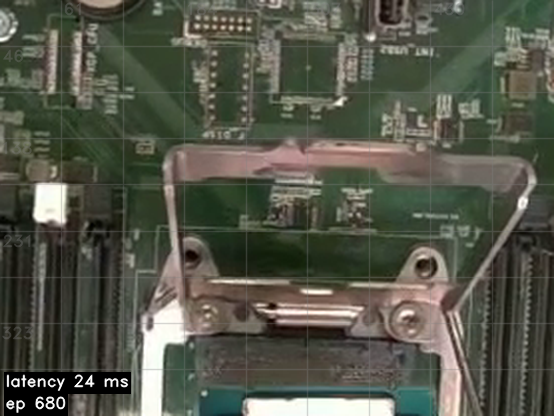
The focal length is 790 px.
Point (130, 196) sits 19 cm from the camera.
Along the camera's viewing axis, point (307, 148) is 19 cm out.
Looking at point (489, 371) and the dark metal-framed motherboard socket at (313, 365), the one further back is point (489, 371).
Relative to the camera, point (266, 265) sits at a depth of 19 cm.
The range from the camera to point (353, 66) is 19 cm.
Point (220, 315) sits 18 cm from the camera.
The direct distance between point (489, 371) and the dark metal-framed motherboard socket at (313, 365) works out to 6 cm.
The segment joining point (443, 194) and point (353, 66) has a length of 4 cm.
